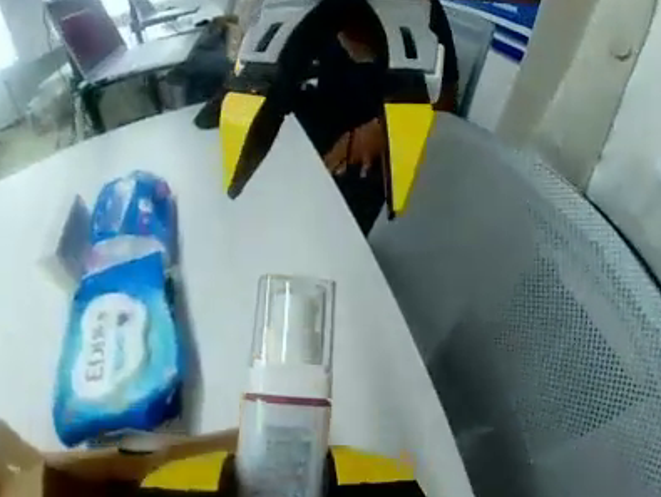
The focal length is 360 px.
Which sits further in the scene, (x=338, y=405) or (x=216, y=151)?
(x=216, y=151)

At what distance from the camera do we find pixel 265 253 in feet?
1.211

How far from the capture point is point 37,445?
20.2cm

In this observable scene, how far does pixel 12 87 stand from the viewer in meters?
2.713

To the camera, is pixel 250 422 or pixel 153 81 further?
pixel 153 81

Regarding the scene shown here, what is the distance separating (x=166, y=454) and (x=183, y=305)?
0.608 ft

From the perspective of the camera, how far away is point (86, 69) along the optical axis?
61.0cm

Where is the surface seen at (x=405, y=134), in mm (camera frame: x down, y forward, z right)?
(-45, 134, 30)

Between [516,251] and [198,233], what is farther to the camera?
[198,233]

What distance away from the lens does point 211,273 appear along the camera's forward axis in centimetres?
35.0

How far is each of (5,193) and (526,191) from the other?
2.935ft

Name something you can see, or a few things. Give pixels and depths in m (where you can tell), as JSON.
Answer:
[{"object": "white label", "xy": [281, 459], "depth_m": 0.088}, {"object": "grey mesh chair", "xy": [569, 382]}, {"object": "small blue-and-white carton", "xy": [96, 233], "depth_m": 0.323}, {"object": "open cardboard shoe box", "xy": [24, 491], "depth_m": 0.127}]

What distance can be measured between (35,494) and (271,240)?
32.7cm

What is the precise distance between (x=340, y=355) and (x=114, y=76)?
2.507 feet

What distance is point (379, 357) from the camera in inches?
11.31

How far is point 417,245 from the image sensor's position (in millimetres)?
340

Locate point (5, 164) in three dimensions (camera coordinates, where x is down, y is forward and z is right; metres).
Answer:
(-0.980, 2.301, -3.086)

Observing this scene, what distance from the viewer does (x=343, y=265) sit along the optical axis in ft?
1.177
